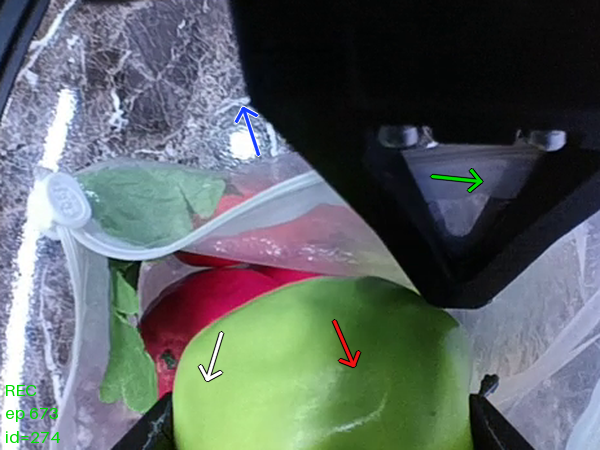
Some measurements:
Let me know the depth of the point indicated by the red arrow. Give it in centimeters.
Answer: ~7.9 centimeters
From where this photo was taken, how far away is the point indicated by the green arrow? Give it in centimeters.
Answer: ~8.4 centimeters
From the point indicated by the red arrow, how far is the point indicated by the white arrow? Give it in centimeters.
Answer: ~2.9 centimeters
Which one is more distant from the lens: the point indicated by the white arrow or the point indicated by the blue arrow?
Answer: The point indicated by the blue arrow
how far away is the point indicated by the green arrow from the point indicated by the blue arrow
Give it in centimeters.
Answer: ~25.6 centimeters
